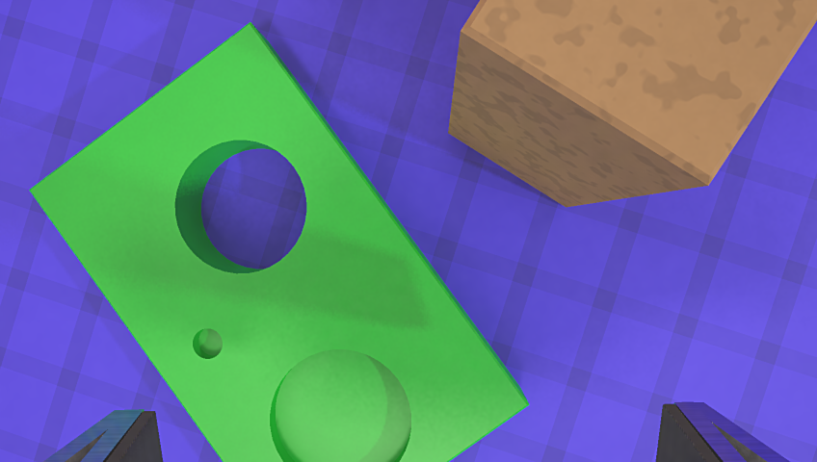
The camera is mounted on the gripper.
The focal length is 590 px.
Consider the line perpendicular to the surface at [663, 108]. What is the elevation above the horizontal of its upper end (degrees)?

90

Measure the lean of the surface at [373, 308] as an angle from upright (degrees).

90

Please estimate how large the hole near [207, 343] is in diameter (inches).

0.3

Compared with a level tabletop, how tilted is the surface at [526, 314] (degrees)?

0

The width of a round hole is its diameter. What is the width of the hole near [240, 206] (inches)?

1.2

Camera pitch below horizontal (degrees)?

87

